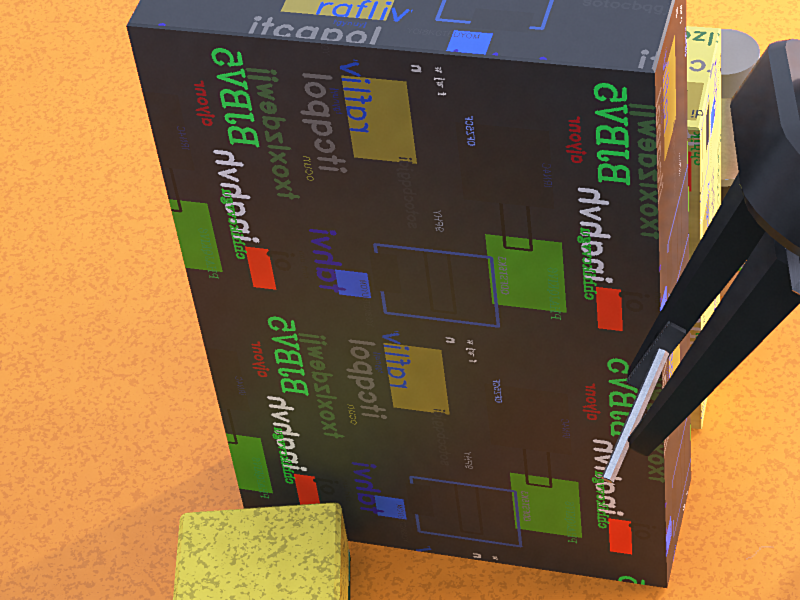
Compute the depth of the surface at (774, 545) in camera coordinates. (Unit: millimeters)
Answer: 885
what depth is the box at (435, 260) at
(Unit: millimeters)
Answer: 771
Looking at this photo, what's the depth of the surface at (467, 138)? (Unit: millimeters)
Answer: 724
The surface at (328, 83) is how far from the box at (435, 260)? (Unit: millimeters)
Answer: 84
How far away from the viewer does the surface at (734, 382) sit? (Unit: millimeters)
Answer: 948
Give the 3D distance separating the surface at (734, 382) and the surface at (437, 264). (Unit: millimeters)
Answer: 225
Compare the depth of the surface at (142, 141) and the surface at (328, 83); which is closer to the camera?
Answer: surface at (328, 83)
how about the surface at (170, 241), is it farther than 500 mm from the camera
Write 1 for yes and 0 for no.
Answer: 1
